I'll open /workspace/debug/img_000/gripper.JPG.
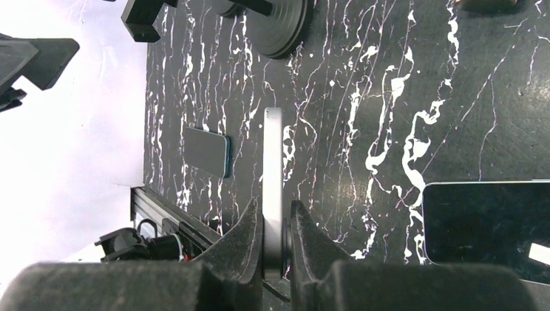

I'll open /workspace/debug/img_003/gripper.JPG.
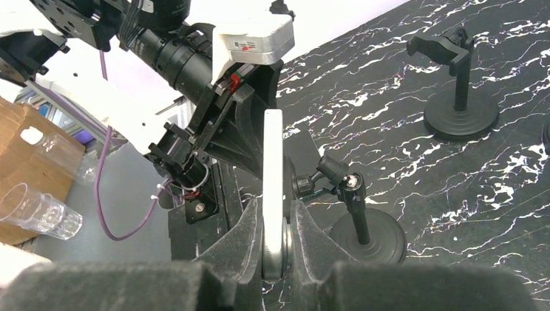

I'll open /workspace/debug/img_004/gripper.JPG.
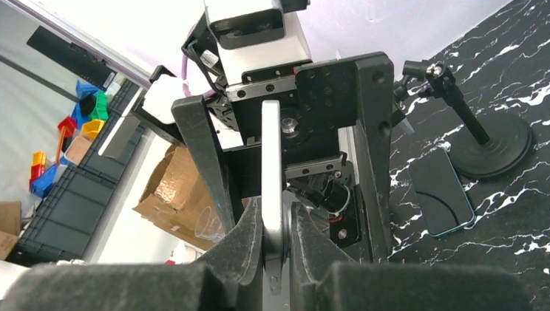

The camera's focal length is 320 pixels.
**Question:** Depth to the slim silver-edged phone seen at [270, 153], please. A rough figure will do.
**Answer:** ~5 in

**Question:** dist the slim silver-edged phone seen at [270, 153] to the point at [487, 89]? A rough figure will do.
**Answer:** ~22 in

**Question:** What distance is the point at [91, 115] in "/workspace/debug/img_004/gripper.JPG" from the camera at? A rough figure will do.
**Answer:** ~108 in

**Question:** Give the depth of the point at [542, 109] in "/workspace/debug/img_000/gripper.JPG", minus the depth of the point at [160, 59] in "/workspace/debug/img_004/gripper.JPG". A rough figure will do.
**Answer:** -23 in

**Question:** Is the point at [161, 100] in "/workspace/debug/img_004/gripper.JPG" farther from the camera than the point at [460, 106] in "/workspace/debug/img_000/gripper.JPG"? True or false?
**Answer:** True

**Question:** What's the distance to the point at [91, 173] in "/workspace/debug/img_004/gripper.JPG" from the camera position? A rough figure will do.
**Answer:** ~91 in

